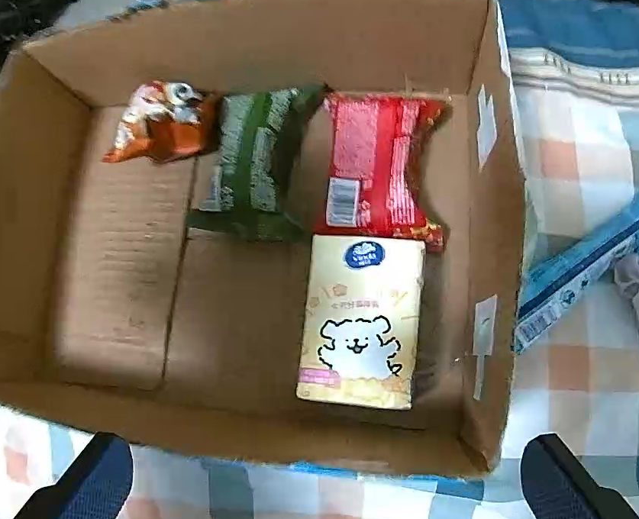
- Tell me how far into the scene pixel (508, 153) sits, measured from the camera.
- 0.214m
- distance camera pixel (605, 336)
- 0.268m
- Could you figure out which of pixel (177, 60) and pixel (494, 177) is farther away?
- pixel (177, 60)
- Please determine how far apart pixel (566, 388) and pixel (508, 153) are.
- 0.158m
